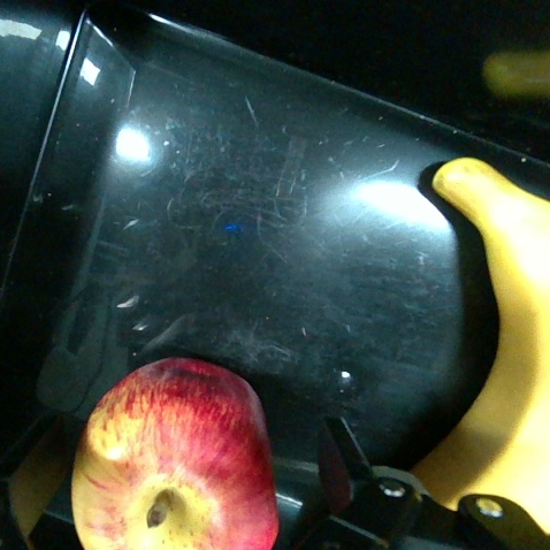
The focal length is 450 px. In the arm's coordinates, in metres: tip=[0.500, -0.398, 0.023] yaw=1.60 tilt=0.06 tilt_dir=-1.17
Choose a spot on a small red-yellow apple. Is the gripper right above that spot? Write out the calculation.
Small red-yellow apple: at (174, 457)
Going straight down, the gripper lands at: (193, 449)
Offset right in the image ≈ -0.001 m
Offset up in the image ≈ 0.016 m
Image right, in the arm's axes = (cos(yaw), sin(yaw)) = (cos(1.60), sin(1.60)) = (-0.029, 1.000)
Image up, in the arm's axes = (-sin(yaw), cos(yaw)) = (-1.000, -0.029)
Move = offset right × image right + offset up × image up = -0.001 × (-0.029, 1.000) + 0.016 × (-1.000, -0.029) = (-0.016, -0.001) m
New position = tip + move = (0.500, -0.398) + (-0.016, -0.001) = (0.484, -0.399) m
Distance to move = √((-0.016)² + (-0.001)²) = 0.016 m
Lined up (within 0.02 m)? 0.016 < 0.02, so yes
